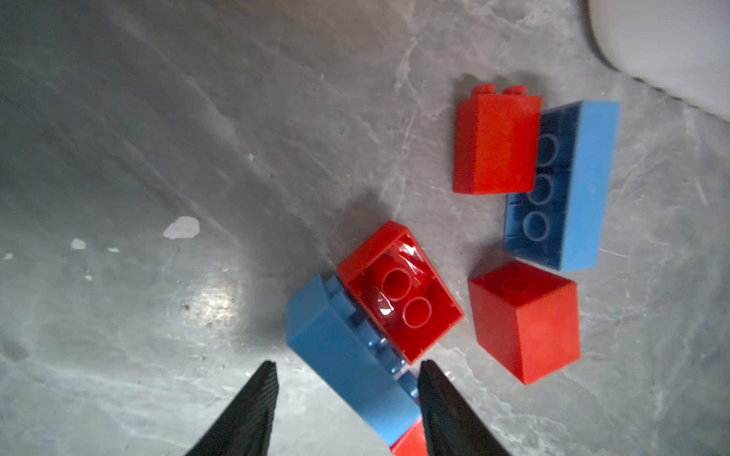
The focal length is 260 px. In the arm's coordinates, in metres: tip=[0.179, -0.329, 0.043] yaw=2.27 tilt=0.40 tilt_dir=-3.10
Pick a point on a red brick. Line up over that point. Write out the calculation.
Red brick: at (398, 304)
Where the gripper would land: (355, 372)
Gap right in the picture ≈ 0.021 m
Gap up in the picture ≈ 0.019 m
Picture right, in the arm's axes = (cos(yaw), sin(yaw)) = (cos(2.27), sin(2.27)) = (-0.644, 0.765)
Picture up, in the arm's axes = (-sin(yaw), cos(yaw)) = (-0.765, -0.644)
Move = gap right × picture right + gap up × picture up = 0.021 × (-0.644, 0.765) + 0.019 × (-0.765, -0.644) = (-0.028, 0.004) m
Goal = tip + move = (0.179, -0.329) + (-0.028, 0.004) = (0.151, -0.325) m
Length of the move = √((-0.028)² + 0.004²) = 0.028 m
Lined up to begin with (within 0.02 m)? 0.028 ≥ 0.02, so no
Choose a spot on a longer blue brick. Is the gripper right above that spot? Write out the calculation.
Longer blue brick: at (565, 189)
Where the gripper would land: (355, 372)
Gap right in the picture ≈ 0.090 m
Gap up in the picture ≈ 0.063 m
Picture right, in the arm's axes = (cos(yaw), sin(yaw)) = (cos(2.27), sin(2.27)) = (-0.644, 0.765)
Picture up, in the arm's axes = (-sin(yaw), cos(yaw)) = (-0.765, -0.644)
Move = gap right × picture right + gap up × picture up = 0.090 × (-0.644, 0.765) + 0.063 × (-0.765, -0.644) = (-0.106, 0.028) m
Goal = tip + move = (0.179, -0.329) + (-0.106, 0.028) = (0.073, -0.301) m
Length of the move = √((-0.106)² + 0.028²) = 0.110 m
Lined up (within 0.02 m)? 0.110 ≥ 0.02, so no
